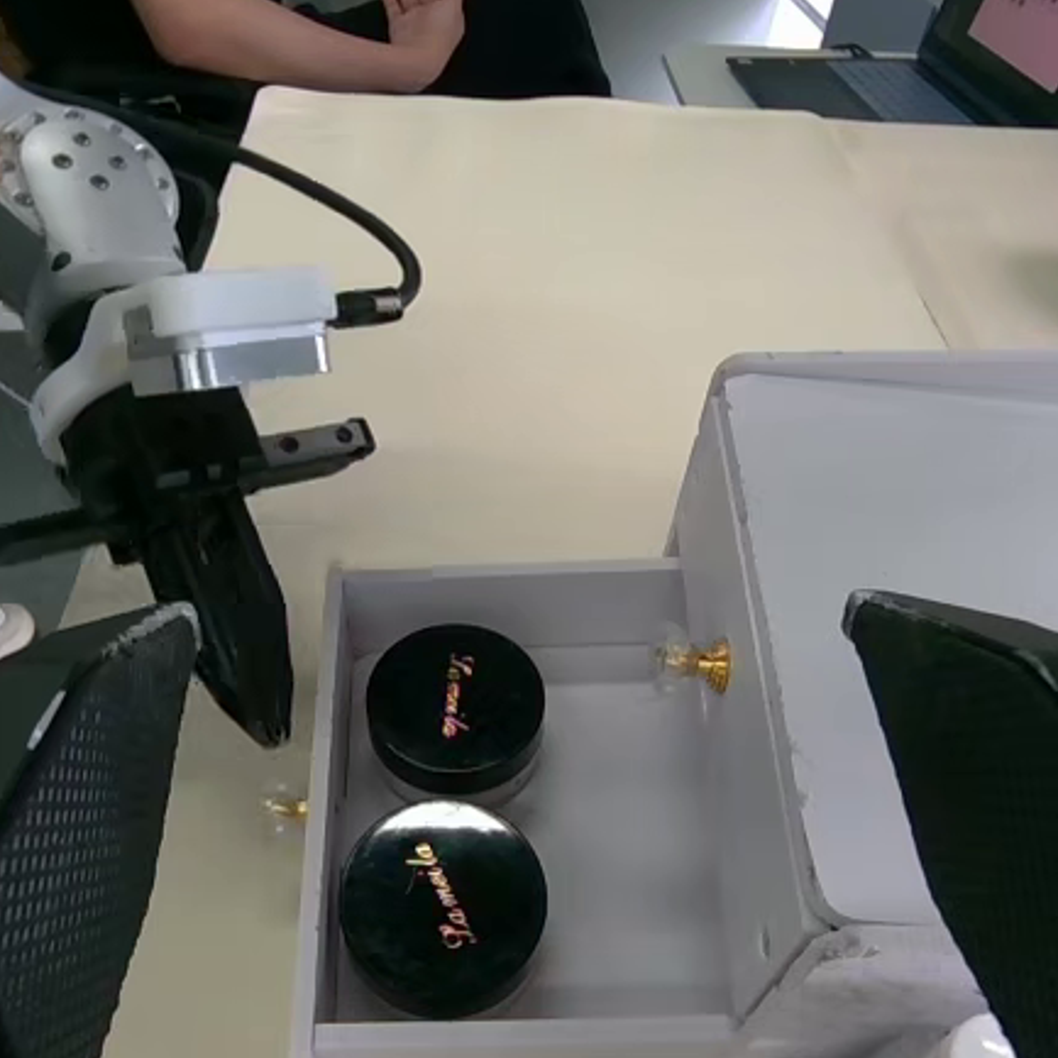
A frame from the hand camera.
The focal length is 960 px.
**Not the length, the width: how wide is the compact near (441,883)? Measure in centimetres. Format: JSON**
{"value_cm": 5.2}

